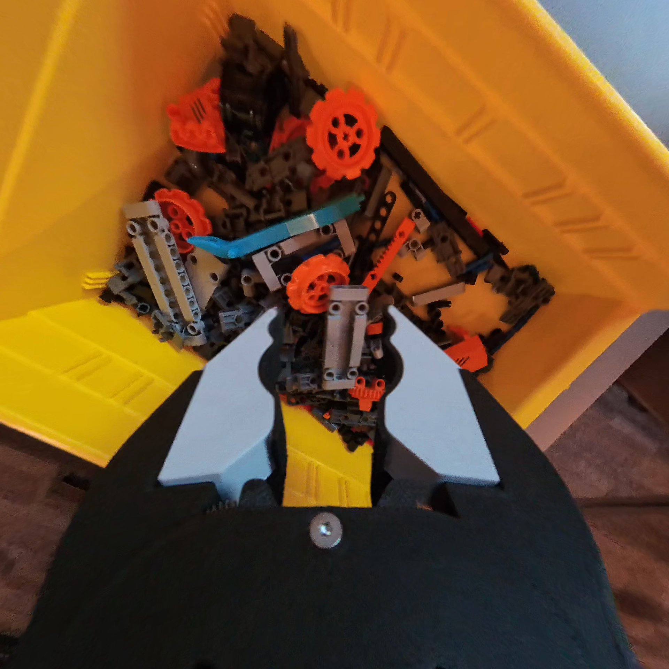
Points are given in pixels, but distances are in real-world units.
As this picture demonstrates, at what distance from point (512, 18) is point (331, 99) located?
3.23 inches

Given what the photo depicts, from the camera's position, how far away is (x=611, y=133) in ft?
0.306

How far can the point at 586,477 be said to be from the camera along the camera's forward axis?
3.868 ft

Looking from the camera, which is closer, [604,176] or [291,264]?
[604,176]

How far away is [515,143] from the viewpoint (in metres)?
0.118

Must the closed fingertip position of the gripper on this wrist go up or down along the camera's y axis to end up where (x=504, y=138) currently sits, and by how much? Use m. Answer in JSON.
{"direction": "up", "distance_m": 0.068}

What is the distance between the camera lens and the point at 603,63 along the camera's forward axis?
0.169 meters

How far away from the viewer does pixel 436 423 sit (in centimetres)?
7.4

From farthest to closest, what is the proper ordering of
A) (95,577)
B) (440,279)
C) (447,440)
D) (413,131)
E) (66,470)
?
(66,470) > (440,279) > (413,131) > (447,440) > (95,577)

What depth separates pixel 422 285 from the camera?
202 mm

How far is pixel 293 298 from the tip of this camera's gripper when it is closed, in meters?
0.024

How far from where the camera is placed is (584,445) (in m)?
1.130

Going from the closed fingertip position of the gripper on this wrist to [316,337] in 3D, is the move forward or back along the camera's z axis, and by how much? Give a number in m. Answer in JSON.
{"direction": "forward", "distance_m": 0.040}

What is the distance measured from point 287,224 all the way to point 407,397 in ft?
0.369

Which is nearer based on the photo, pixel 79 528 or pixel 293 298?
pixel 79 528

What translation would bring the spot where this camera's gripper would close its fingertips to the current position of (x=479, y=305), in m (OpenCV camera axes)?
(0.109, -0.007, 0.056)

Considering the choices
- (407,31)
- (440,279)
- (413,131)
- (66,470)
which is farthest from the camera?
(66,470)

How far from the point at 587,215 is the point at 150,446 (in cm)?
19.0

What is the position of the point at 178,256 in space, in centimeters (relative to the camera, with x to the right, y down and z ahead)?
(-9.3, -4.7, 16.8)

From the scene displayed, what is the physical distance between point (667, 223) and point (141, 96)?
0.232m

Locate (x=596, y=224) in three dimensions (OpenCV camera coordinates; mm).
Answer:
(121, -51, 129)

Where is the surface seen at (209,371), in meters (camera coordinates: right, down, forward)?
(-0.041, 0.012, 0.092)

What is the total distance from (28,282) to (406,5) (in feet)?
0.651

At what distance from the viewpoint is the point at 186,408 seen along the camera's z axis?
7.9cm

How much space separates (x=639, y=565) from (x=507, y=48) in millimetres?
2261

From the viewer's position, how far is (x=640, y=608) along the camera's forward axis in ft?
4.812
